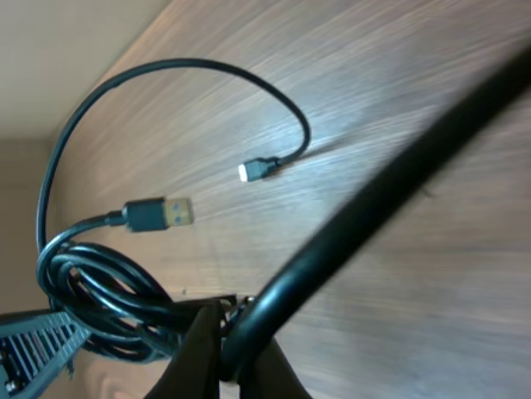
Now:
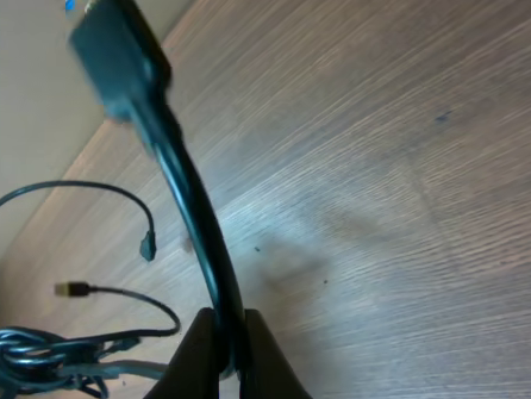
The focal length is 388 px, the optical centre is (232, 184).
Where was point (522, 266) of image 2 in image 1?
out of view
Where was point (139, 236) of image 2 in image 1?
[234, 133]
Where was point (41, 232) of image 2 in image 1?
[104, 103]
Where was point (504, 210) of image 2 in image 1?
out of view
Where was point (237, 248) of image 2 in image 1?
hidden
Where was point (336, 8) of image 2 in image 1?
out of view
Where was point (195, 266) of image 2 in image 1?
[313, 191]
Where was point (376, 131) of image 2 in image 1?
out of view
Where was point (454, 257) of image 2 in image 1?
out of view
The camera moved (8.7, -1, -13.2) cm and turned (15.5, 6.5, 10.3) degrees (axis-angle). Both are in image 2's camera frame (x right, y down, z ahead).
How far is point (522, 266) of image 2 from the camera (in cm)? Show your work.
Match in image 1: out of view, so can't triangulate
Depth: about 25.3 cm
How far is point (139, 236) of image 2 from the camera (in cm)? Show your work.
Match in image 1: (234, 133)
Lens distortion: small
With the camera's turn undone = (234, 133) rotated by (-15.5, -6.5, -10.3) degrees = (190, 243)
Disparity in x = 190 - 139 = 51 px
Pixels from centre = 190 - 232 = -42 px
Depth = (focal length * move right - pixels from centre * move ahead) / disparity = (388 * 8.7 - (-42) * (-13.2)) / 51 = (3375.6 - 554.4) / 51 = 2821.2 / 51 = 55.3 cm
